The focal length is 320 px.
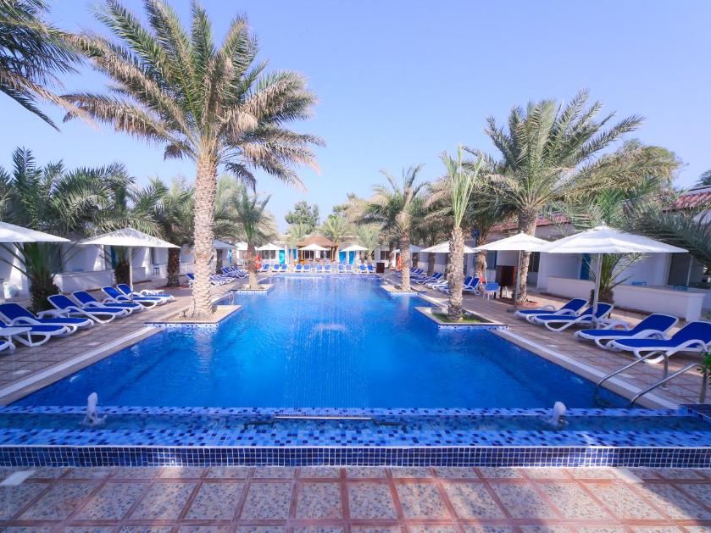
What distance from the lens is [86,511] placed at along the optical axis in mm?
2303

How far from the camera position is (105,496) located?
97.8 inches

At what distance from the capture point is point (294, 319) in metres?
9.97

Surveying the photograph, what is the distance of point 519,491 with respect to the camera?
2.84 meters

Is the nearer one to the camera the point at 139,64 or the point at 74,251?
the point at 139,64

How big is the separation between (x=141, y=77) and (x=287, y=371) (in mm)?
7249

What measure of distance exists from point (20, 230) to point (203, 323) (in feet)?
13.9

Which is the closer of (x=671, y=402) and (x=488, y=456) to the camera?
(x=488, y=456)

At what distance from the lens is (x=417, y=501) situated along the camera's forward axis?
8.71 feet

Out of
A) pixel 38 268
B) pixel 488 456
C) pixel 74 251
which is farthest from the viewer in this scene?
pixel 74 251

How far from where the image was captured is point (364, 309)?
11.8 metres

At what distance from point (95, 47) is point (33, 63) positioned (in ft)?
3.18

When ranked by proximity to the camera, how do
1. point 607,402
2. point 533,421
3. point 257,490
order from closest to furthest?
point 257,490 < point 533,421 < point 607,402

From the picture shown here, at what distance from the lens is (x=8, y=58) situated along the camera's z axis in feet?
15.3

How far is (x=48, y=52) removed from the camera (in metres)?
4.78

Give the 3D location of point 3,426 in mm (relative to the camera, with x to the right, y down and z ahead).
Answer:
(-3783, 1720, 3160)

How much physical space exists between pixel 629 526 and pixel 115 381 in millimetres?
6448

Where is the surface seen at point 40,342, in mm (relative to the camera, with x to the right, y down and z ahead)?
(-6248, 1508, 5877)

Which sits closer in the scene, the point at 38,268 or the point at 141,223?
the point at 38,268

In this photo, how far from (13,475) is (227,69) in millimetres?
7357

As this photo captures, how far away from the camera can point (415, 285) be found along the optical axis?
1827 cm

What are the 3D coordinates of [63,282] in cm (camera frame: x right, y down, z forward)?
(-1112, 61, 1134)

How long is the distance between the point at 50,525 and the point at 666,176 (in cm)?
1462
